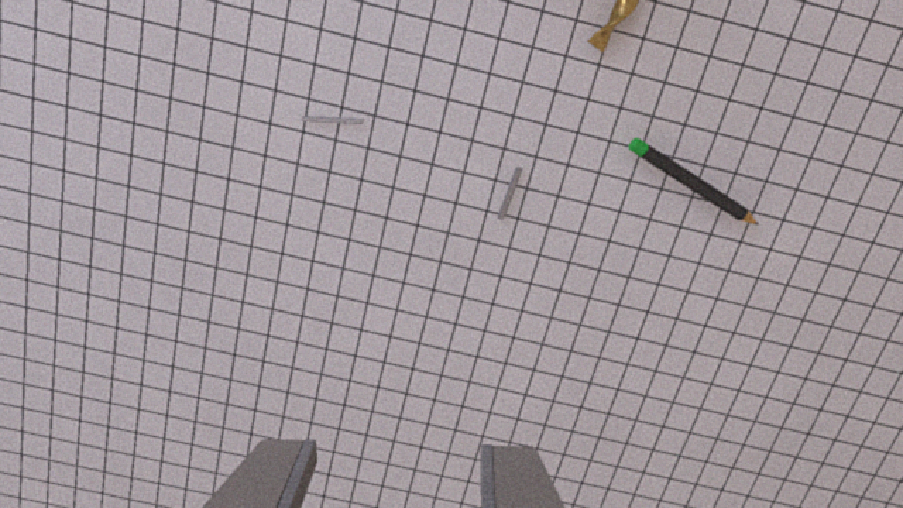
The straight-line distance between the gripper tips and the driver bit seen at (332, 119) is 0.275 metres.
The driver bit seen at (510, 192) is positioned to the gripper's right.
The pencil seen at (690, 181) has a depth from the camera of 0.349 metres.
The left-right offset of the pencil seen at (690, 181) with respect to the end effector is 0.133 metres to the right.
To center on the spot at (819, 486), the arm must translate right.
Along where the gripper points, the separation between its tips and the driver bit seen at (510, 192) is 0.267 metres.
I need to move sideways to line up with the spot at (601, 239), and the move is 0.088 metres to the right.
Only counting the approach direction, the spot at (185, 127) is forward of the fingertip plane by 0.269 metres.
